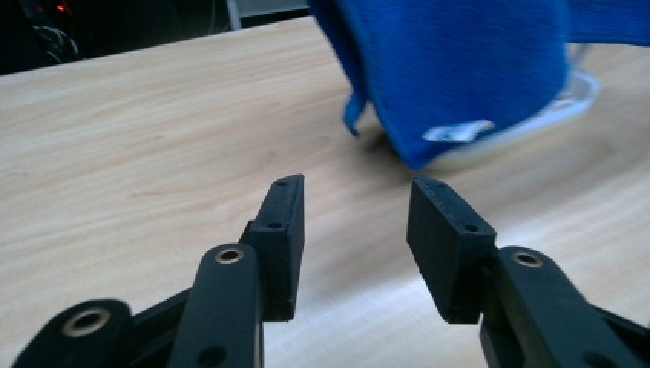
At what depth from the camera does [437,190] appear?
9.2cm

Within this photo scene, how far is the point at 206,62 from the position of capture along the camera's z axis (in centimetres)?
35.0

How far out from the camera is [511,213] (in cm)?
20.2

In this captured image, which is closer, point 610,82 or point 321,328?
point 321,328

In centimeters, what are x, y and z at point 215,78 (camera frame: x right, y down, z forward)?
(-10.7, -10.3, 32.4)

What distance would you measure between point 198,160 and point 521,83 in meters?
0.210

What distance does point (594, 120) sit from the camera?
0.263 metres

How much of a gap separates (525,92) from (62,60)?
5.426 feet

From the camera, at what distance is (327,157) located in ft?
0.794

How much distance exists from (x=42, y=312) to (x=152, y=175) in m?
0.099

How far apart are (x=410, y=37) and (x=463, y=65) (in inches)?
1.28

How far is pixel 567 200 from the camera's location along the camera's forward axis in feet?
0.682

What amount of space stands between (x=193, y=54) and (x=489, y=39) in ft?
1.017

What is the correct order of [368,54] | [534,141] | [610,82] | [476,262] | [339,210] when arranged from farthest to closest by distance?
1. [610,82]
2. [534,141]
3. [339,210]
4. [368,54]
5. [476,262]

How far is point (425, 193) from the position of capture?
0.296ft

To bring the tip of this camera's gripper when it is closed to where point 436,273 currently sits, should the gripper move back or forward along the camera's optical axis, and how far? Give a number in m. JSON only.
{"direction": "back", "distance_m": 0.030}

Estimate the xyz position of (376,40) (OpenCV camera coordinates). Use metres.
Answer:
(0.024, -0.067, 0.156)

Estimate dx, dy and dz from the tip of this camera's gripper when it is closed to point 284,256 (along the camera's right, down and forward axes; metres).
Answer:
(-0.019, 0.009, -0.039)

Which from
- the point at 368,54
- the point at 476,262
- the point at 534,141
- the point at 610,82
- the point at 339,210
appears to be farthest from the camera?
the point at 610,82

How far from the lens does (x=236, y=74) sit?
1.080 ft

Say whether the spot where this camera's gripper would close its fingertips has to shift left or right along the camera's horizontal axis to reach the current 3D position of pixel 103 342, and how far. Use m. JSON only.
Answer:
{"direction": "left", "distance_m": 0.044}

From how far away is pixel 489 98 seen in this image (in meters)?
0.176

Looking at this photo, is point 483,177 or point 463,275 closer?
point 463,275

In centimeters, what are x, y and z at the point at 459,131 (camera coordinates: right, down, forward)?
(7.1, -2.8, 17.7)

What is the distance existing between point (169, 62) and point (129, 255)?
24.2 centimetres

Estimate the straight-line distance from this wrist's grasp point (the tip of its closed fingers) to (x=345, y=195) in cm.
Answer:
10.3
